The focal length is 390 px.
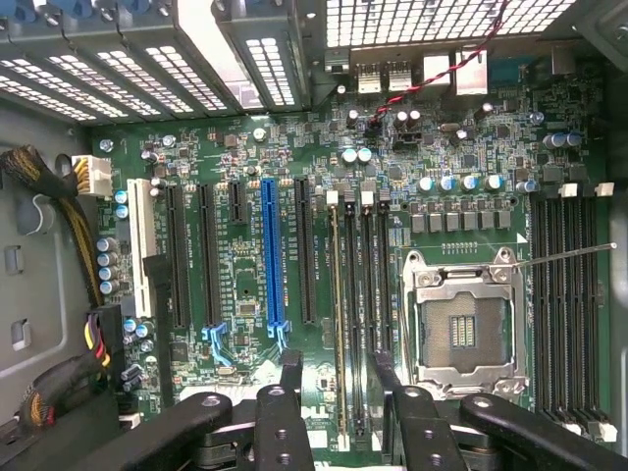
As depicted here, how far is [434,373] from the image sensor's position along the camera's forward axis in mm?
237

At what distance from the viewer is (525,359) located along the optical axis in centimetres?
23.7

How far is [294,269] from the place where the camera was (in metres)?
0.243

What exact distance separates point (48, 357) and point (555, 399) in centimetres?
29.8

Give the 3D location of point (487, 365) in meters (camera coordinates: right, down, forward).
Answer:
(0.107, 0.077, 0.236)

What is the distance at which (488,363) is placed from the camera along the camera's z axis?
0.236 meters

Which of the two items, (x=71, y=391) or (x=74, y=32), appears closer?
(x=74, y=32)

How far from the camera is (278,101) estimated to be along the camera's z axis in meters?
0.220

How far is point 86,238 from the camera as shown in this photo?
0.774 ft

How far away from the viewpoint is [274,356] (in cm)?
24.5

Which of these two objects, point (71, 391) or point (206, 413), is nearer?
point (206, 413)

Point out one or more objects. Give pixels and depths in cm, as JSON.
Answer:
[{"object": "ram", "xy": [339, 293], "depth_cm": 23.3}]

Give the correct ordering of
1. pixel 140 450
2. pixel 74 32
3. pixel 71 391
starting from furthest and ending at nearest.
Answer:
pixel 71 391 > pixel 74 32 > pixel 140 450

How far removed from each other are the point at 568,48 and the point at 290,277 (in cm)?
20.3

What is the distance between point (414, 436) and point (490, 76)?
217mm

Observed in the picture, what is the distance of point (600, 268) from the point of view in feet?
0.766

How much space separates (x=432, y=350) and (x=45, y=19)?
245 millimetres

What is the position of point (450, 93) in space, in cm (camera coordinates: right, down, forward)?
(7.7, -8.2, 21.4)
